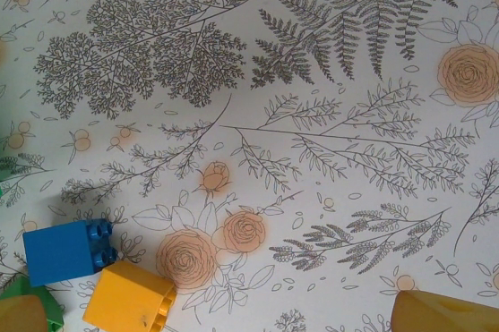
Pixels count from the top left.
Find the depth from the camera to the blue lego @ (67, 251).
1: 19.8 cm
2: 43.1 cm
1
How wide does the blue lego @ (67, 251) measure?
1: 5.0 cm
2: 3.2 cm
2
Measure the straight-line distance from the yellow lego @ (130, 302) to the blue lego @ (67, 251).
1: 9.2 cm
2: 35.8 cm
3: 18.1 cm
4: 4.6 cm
4
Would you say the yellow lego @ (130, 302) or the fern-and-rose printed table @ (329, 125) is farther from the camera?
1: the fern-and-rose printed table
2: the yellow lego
1
